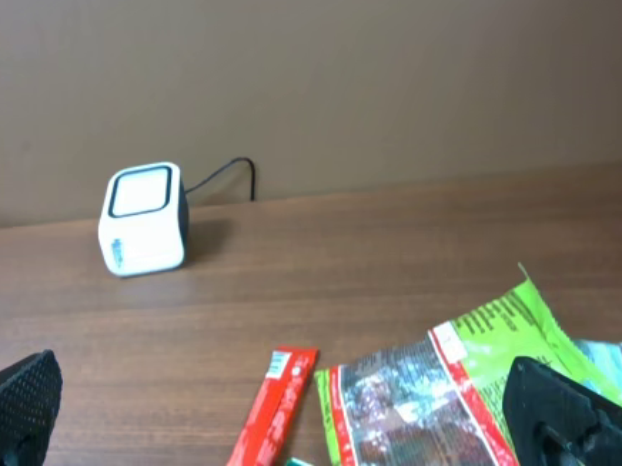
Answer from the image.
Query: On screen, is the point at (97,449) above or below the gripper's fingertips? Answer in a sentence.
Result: The point at (97,449) appears below the gripper's fingertips in the picture.
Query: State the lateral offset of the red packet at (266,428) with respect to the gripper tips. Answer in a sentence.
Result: Measured left/right from the fingertips, the red packet at (266,428) sits 1.2 cm left.
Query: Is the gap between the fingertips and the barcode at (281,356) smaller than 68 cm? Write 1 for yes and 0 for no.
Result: 1
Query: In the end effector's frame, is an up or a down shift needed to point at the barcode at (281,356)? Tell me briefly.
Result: Move the gripper down.
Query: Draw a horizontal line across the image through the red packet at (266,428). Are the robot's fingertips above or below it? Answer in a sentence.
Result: The robot's fingertips appear above the red packet at (266,428) in the image.
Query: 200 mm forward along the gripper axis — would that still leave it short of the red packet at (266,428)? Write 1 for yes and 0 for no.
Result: 0
